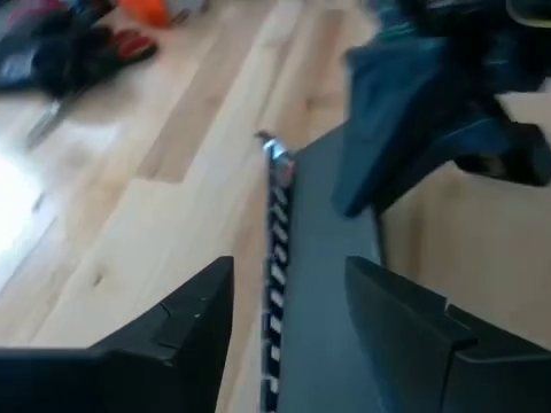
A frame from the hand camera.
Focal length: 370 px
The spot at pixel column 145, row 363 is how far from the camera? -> 4.4 cm
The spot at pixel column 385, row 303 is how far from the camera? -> 8.2 cm
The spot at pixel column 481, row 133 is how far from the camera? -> 17.6 cm
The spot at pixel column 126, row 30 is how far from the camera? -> 42.4 cm
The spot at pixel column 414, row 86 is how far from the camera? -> 16.0 cm
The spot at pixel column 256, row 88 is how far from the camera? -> 34.6 cm
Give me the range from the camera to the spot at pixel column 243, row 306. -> 22.1 cm
